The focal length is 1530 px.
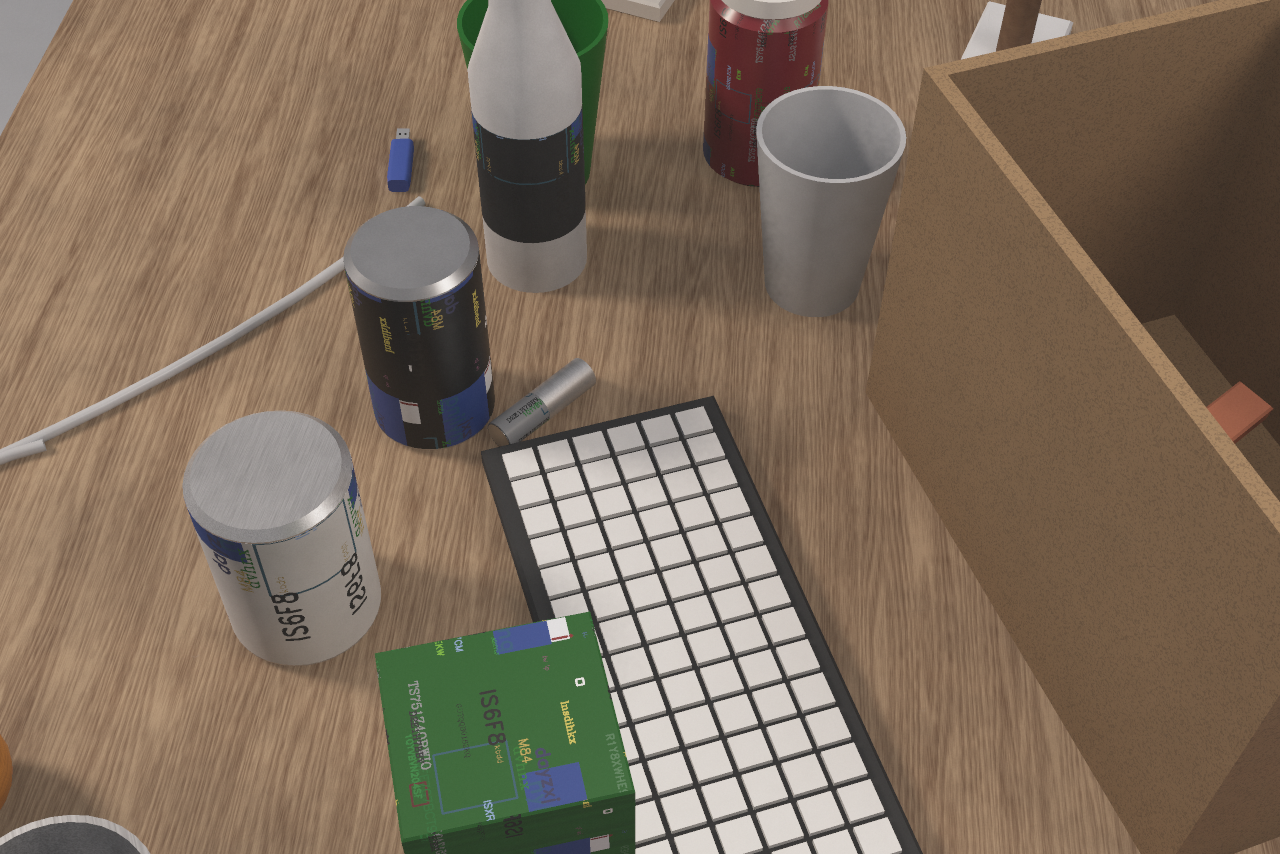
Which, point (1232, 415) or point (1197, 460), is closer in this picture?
point (1197, 460)

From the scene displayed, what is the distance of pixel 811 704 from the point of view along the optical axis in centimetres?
70.3

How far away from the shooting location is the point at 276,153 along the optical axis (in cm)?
97.3

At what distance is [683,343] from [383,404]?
178mm

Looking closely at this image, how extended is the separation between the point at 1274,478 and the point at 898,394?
204 mm

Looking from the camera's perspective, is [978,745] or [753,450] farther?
[753,450]

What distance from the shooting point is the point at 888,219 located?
3.070 ft

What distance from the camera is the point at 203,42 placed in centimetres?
104.6

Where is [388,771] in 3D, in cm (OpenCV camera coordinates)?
(-11.5, 15.8, 69.9)

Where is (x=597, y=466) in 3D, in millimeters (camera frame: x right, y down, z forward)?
(-22, 20, 791)

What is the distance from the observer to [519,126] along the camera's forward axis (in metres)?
0.80

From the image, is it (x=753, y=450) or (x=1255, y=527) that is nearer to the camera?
(x=1255, y=527)

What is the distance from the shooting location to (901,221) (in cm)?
74.2

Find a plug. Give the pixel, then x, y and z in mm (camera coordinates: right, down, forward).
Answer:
[400,161], at (-149, -166, 952)

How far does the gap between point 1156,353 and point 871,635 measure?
0.23 meters

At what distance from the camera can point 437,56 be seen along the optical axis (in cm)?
103.7

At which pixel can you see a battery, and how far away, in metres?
[542, 403], 0.818 metres

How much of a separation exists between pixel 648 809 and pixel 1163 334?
420mm

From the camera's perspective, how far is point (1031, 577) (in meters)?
0.71
